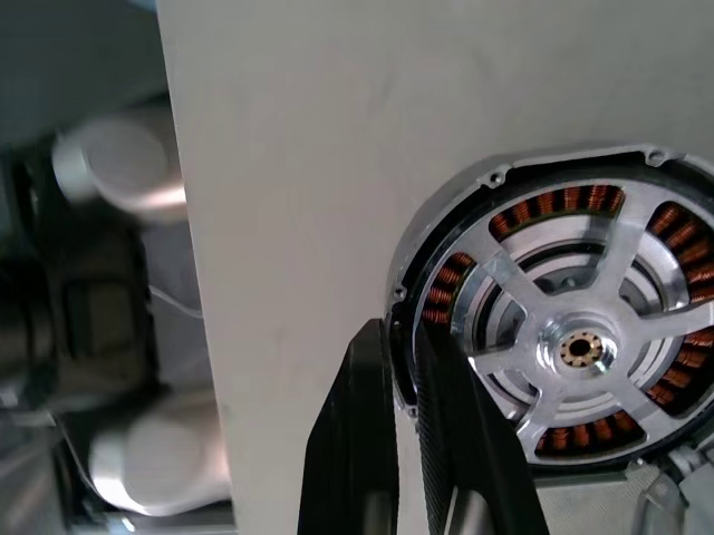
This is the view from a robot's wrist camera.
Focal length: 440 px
(1) How far does the motor housing located at (446, 222) lie from the point of view of this shot? Answer in a sentence.
Solution: The picture puts the motor housing located at (446, 222) at a depth of 0.092m.
(2) How much distance separates the camera from the spoked rotor located at (524, 295)? Answer in a sentence.
Solution: The spoked rotor located at (524, 295) is at a depth of 0.090m.
(3) So how far away from us is the surface at (318, 216) in this picture? Answer in a sentence.
Solution: The camera is separated from the surface at (318, 216) by 0.164m.
